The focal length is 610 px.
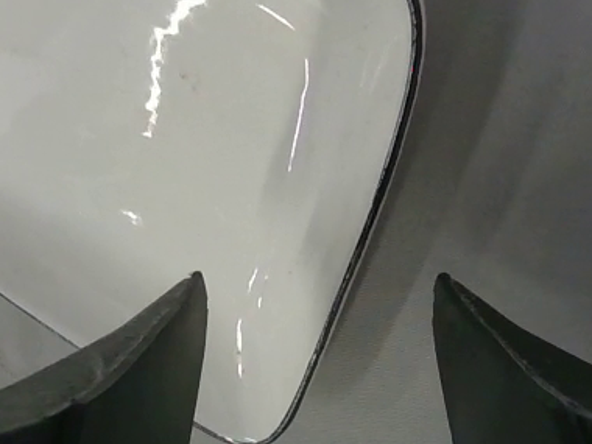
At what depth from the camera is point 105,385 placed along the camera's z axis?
0.086m

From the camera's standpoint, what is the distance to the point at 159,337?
0.355 feet

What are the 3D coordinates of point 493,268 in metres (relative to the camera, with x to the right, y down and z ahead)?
(0.053, 0.013, 0.162)

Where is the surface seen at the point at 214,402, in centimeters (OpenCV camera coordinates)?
(-2.9, 6.4, 21.8)

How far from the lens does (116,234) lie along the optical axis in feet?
0.697

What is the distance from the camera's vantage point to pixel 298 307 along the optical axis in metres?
0.186

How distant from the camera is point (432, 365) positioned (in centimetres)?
18.2

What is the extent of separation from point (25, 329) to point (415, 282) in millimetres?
188

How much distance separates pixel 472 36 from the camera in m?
0.144

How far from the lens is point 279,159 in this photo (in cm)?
17.2

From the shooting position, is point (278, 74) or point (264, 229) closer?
point (278, 74)

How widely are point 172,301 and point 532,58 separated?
0.322 feet

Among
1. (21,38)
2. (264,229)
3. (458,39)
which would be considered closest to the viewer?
(458,39)

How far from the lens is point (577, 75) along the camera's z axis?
135mm

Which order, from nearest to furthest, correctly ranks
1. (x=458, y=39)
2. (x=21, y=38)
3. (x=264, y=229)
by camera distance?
(x=458, y=39) → (x=264, y=229) → (x=21, y=38)

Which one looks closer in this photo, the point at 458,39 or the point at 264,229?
the point at 458,39

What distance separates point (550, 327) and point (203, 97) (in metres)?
0.116

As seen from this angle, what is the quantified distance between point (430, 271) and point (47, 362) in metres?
0.188

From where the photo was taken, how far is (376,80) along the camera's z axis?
0.151m

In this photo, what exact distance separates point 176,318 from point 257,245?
0.068m

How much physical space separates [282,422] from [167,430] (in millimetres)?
106

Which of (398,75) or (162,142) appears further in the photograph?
(162,142)

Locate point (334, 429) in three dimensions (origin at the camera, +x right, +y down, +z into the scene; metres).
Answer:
(0.013, 0.071, 0.210)
